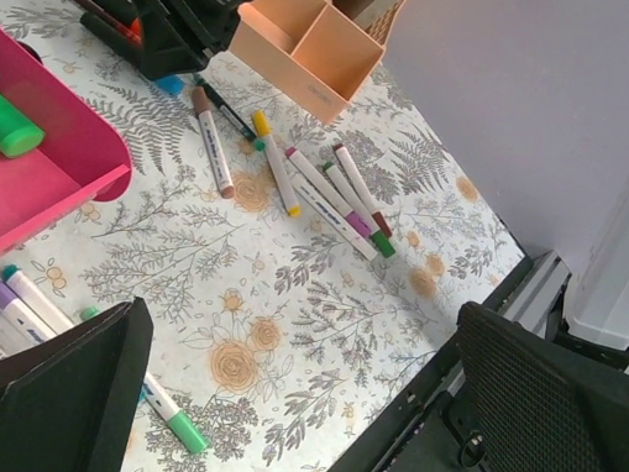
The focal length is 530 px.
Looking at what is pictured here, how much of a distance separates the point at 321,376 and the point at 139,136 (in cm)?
26.1

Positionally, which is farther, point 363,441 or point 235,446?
point 363,441

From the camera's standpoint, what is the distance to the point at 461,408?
1.686 ft

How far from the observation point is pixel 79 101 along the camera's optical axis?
0.883ft

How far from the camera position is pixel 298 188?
542 mm

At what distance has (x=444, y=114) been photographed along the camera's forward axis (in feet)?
2.739

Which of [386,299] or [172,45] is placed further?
[386,299]

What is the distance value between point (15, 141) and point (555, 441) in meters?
0.270

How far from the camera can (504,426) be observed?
11.1 cm

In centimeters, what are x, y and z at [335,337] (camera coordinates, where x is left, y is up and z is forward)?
(-1.9, -9.2, 48.0)

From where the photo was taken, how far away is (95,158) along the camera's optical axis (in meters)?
0.281

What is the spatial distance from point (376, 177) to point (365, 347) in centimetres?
22.7

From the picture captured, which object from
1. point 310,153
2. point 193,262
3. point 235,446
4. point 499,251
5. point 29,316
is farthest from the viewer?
point 499,251

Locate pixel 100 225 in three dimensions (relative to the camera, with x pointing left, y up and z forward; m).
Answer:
(0.163, 0.008, 0.401)

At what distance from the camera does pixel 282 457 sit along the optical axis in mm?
394

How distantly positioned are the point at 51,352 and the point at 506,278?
67.9 cm

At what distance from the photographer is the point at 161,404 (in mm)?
354

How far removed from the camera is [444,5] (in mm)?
774

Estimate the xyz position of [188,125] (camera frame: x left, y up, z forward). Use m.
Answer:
(0.120, 0.105, 0.504)

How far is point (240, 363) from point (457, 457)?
23.0cm

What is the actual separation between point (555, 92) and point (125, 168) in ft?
2.129

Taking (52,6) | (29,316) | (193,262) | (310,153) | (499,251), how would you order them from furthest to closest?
(499,251)
(310,153)
(52,6)
(193,262)
(29,316)

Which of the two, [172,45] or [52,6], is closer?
[172,45]
